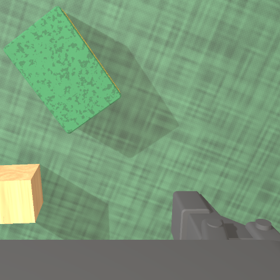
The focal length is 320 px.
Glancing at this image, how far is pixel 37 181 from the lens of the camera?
294 millimetres

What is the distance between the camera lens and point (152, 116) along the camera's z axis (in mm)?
306

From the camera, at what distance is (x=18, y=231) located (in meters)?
0.323

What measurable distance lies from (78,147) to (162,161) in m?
0.084

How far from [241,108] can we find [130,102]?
0.341ft

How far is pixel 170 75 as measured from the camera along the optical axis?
29.8cm

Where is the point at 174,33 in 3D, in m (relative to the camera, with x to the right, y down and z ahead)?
(0.030, -0.094, 0.289)

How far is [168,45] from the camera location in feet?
0.954

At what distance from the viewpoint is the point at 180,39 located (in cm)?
29.0

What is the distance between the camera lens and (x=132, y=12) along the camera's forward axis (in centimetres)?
28.0

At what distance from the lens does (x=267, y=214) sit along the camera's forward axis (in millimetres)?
348

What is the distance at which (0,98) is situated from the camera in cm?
28.5

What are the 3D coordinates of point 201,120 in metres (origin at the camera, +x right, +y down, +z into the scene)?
(0.057, -0.019, 0.312)

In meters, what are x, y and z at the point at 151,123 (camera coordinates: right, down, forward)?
(0.011, -0.016, 0.308)
